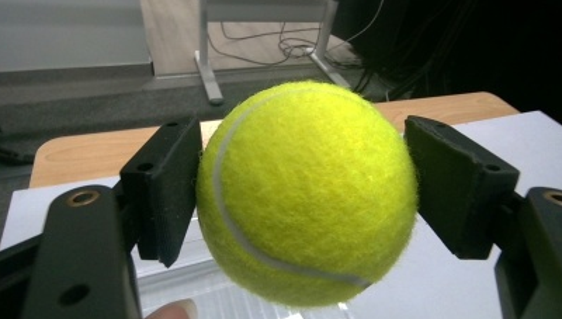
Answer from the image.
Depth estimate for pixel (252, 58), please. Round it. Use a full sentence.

The scene depth at pixel (252, 58) is 2.1 m.

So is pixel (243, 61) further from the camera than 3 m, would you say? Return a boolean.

False

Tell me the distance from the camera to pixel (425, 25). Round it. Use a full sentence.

The scene depth at pixel (425, 25) is 1.6 m.

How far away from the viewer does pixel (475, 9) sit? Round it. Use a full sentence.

The estimated depth of pixel (475, 9) from the camera is 1.4 m.

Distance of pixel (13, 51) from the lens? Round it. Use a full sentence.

Seen from the camera, pixel (13, 51) lies at a depth of 1.4 m.

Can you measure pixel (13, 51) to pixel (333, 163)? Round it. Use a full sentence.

Going straight from pixel (13, 51) to pixel (333, 163) covers 1.9 m.

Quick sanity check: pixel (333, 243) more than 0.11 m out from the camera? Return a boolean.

False

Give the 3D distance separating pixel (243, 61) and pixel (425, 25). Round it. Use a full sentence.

Between pixel (243, 61) and pixel (425, 25), the distance is 1.1 m.

